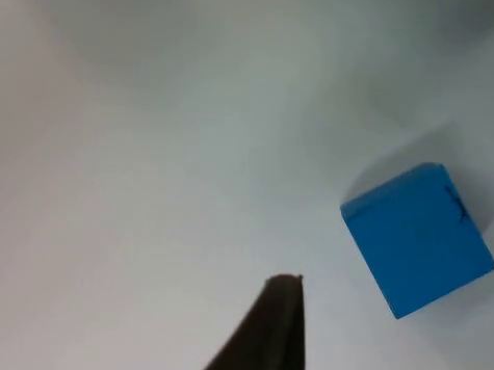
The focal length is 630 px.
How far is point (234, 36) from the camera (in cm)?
31.6
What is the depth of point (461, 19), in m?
0.317
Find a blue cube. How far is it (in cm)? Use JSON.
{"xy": [417, 237], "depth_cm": 26.8}
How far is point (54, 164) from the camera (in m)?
0.313
